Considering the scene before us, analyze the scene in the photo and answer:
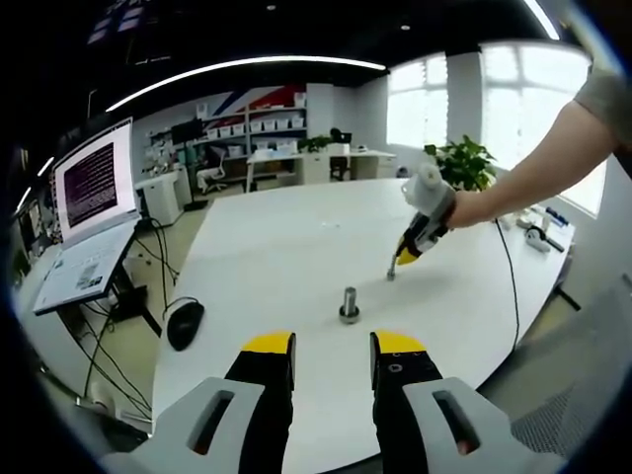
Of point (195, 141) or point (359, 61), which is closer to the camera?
point (359, 61)

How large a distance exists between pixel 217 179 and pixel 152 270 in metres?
3.108

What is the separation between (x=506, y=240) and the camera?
594mm

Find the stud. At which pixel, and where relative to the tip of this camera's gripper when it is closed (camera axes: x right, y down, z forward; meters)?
(349,304), offset (0.034, 0.053, 0.204)

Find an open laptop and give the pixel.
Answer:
[89, 217]

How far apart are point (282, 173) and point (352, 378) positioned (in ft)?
15.005

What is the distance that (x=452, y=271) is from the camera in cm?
45.7

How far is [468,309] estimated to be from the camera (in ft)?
1.123

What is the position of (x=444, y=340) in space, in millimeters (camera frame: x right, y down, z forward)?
(196, 170, 289)

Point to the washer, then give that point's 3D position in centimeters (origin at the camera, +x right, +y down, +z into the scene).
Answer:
(389, 277), at (13.1, 8.2, 44.2)

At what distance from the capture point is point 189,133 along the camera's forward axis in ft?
9.122

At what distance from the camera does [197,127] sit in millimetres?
2810

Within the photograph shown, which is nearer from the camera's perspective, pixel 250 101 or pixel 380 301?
pixel 380 301

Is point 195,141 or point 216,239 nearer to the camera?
point 216,239

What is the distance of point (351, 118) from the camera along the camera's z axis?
516.0cm

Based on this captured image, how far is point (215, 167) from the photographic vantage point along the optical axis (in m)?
4.180

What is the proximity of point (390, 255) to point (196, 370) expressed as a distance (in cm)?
50.5

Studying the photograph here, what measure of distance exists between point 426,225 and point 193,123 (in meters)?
4.129

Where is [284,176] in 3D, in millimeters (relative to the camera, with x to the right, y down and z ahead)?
(-923, -1320, 4079)

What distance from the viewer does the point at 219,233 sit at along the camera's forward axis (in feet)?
2.136
